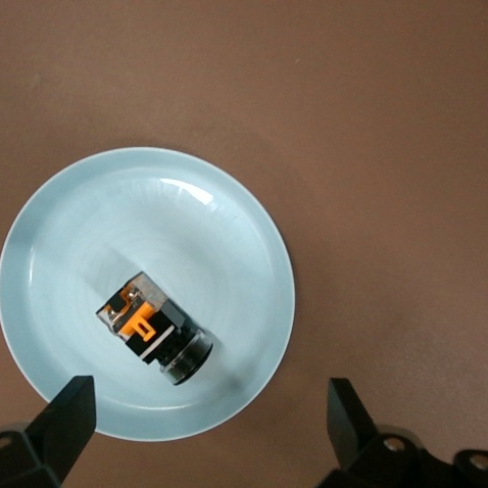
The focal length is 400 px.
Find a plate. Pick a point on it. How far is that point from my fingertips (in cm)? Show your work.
Where the fingertips would meet: pixel (211, 398), depth ~ 16.4 cm
Plate: pixel (127, 211), depth ~ 25.4 cm
Ahead = object depth - fingertip depth = 25.4 - 16.4 = 9.0 cm
Right of the fingertips ~ -6.0 cm
Down from the fingertips ~ -8.6 cm
Distance = sqrt(ahead**2 + right**2 + down**2) = sqrt(9.0**2 + (-6.0)**2 + (-8.6)**2) = 13.8 cm
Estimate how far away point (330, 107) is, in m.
0.248
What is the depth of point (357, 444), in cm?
11.3
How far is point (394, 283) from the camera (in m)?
0.259
